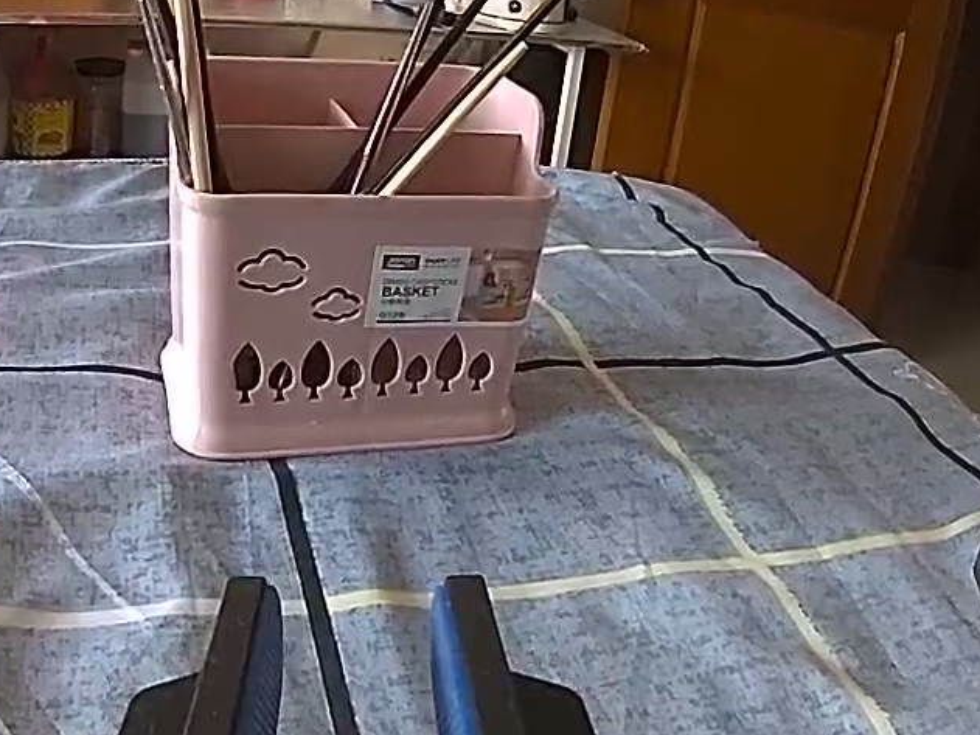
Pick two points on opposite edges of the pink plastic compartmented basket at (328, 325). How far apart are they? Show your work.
True size: about 14.4 cm
Opposite edges: (172, 254), (536, 273)
Size in the image = sqrt((536 - 172)^2 + (273 - 254)^2) = 364 px
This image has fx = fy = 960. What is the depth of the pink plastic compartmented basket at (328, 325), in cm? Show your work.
Depth = focal length * true size / size in the image = 960 * 14.4 / 364 = 38.0 cm
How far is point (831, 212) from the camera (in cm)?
179.7
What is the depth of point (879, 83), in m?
1.672
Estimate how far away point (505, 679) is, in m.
0.098
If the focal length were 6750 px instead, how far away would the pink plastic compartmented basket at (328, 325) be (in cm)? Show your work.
Depth = focal length * true size / size in the image = 6750 * 14.4 / 364 = 267.0 cm
